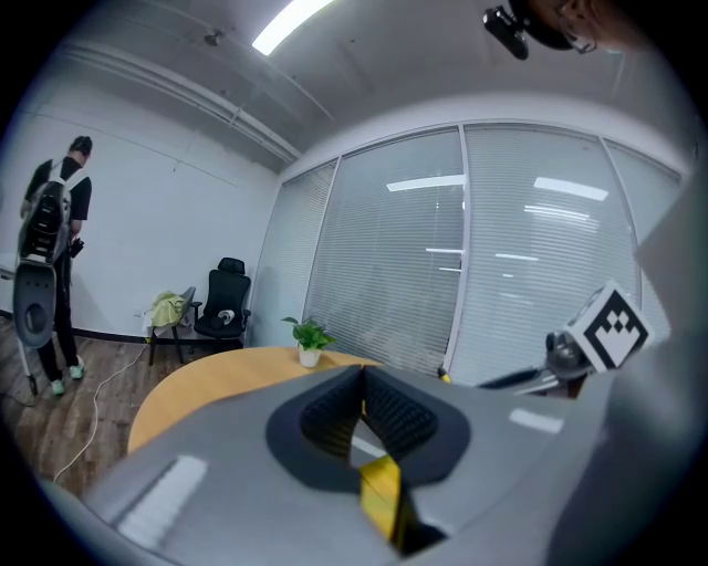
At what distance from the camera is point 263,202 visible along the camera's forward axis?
2089 millimetres

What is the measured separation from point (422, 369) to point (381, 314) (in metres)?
0.379

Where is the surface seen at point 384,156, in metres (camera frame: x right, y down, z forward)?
(0.218, -1.006, 1.143)

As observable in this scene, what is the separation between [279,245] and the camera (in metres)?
1.742

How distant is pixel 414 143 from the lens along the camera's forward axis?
39.70 inches

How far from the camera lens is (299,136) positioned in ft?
6.876

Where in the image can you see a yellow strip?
(379,486)

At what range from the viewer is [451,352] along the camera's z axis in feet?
2.314

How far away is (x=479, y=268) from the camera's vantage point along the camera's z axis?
2.354 feet

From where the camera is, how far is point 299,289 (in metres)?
1.408

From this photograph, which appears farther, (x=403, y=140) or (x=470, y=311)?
(x=403, y=140)

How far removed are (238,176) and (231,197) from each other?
32.1cm

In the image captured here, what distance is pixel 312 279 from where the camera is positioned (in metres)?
1.336

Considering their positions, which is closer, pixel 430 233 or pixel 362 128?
pixel 430 233

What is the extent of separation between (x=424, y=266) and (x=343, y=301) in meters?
0.568

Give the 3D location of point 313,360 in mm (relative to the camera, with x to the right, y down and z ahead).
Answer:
(-190, 347, 676)

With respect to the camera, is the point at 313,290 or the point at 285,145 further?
the point at 285,145

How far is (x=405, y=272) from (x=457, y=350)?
1.633ft
